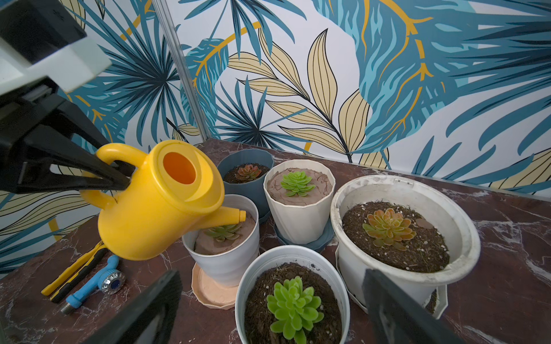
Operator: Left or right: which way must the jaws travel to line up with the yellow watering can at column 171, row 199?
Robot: left
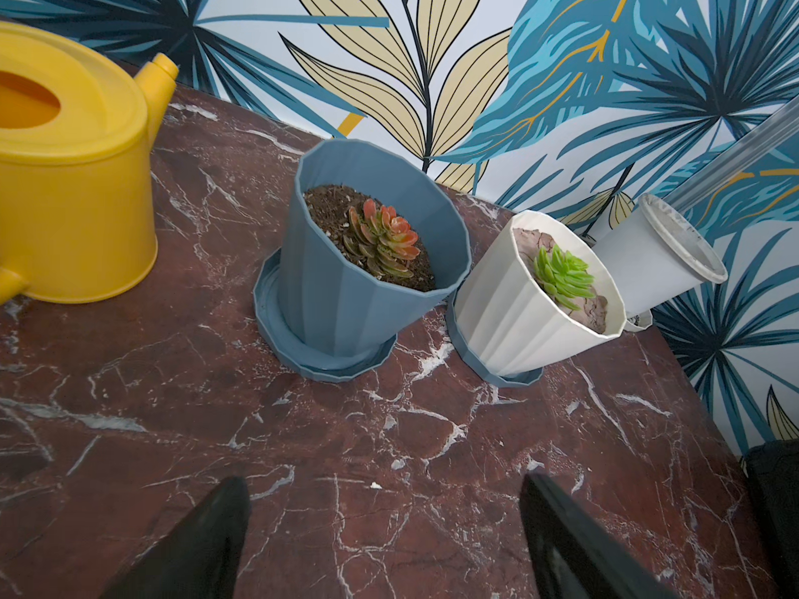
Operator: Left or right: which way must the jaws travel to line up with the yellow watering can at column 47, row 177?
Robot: left
